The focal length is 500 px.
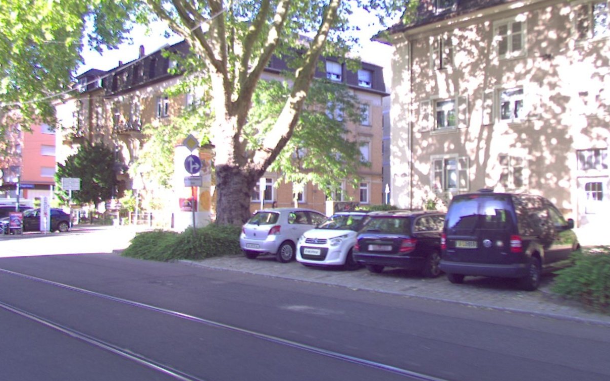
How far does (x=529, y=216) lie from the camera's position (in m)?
8.83

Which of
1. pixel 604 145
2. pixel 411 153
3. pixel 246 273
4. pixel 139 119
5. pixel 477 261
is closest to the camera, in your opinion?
pixel 477 261

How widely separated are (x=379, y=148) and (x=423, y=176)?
2201cm

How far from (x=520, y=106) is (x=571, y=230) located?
12900 millimetres

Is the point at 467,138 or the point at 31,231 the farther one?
the point at 31,231

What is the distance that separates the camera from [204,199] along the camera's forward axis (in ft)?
67.0

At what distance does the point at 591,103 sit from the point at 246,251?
19.0 m

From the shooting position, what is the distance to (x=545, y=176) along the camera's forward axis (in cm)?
2068

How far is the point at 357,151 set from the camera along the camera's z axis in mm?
30830

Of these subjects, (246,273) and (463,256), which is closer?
(463,256)

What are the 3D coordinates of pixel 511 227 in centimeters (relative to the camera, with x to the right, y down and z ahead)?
(369, 64, 877)

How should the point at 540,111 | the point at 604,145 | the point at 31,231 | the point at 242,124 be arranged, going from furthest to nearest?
the point at 31,231 → the point at 540,111 → the point at 604,145 → the point at 242,124

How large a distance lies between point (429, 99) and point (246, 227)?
13.8 meters

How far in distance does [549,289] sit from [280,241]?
706 cm

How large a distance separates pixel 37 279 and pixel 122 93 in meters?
38.2

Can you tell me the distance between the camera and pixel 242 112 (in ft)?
56.5

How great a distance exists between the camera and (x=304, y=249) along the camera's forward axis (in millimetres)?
12377

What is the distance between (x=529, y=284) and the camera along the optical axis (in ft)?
28.7

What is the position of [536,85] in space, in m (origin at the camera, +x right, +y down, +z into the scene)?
(9.92, -4.39, 21.02)

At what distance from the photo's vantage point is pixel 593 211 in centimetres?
1953

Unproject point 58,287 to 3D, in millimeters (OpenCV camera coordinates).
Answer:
(-4924, 1899, 10423)

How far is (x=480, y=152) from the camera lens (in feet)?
74.6

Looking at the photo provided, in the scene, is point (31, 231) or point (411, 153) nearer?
point (411, 153)
